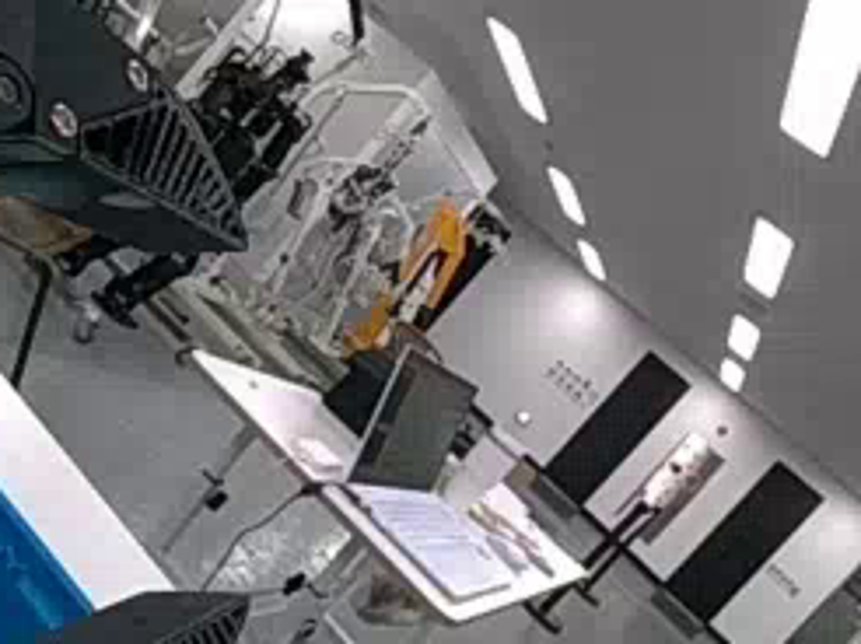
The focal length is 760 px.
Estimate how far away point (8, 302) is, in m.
2.67
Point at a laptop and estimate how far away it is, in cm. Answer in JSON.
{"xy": [428, 397], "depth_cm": 126.2}
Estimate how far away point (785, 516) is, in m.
9.03
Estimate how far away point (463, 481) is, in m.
1.57
